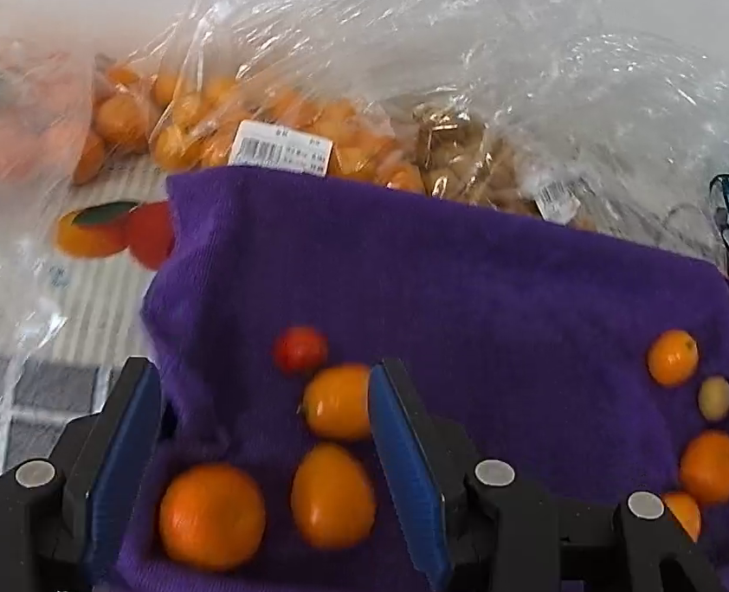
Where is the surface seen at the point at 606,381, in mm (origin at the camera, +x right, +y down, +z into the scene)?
(137, 50, 277)

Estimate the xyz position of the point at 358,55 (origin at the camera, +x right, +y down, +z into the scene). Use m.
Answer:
(0.000, -0.148, 0.308)

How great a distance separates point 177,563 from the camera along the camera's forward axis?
6.10 inches

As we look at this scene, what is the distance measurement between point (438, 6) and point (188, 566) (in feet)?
1.069

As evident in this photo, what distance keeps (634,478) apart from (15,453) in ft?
0.965

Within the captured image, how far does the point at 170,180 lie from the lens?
260 millimetres

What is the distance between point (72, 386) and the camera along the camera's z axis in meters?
0.205

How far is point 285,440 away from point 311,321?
0.202 ft

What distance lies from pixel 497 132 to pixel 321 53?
123mm

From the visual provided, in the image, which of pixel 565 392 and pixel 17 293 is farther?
pixel 565 392

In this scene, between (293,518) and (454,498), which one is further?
(293,518)

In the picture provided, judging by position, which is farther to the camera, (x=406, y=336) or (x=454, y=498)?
(x=406, y=336)

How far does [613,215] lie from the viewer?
0.326 meters

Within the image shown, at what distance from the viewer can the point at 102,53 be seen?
31.3 cm

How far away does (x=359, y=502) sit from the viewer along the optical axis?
189mm

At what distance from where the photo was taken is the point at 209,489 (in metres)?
0.169

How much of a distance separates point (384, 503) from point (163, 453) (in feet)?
0.309

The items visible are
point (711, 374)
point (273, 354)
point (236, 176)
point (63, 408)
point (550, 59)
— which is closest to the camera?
point (63, 408)

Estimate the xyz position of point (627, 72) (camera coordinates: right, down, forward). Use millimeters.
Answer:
(189, -145, 314)

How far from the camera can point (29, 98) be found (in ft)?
0.763

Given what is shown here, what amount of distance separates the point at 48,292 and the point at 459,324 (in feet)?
0.649

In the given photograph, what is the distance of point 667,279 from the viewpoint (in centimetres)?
31.0

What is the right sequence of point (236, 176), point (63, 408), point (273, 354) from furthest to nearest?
1. point (236, 176)
2. point (273, 354)
3. point (63, 408)
